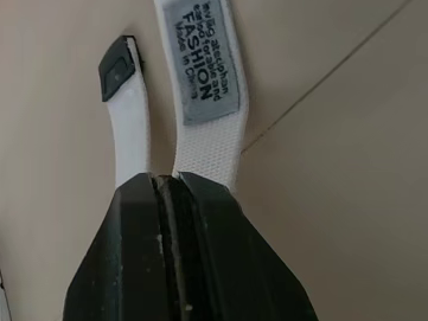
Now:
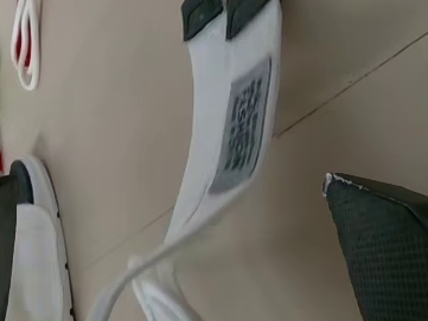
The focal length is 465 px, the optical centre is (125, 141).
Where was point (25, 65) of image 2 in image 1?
out of view
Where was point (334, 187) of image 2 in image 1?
on the gripper
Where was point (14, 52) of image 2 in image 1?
out of view
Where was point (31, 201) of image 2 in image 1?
out of view
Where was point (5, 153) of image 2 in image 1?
out of view
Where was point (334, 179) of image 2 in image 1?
on the gripper
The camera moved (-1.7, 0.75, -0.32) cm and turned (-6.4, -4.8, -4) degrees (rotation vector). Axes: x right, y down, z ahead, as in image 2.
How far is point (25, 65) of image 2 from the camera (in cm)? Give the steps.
In image 1: out of view, so can't triangulate
Depth by eye ≈ 43.3 cm
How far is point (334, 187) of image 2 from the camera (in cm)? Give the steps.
In image 1: it moves with the camera, so can't triangulate
Depth by eye ≈ 9.7 cm
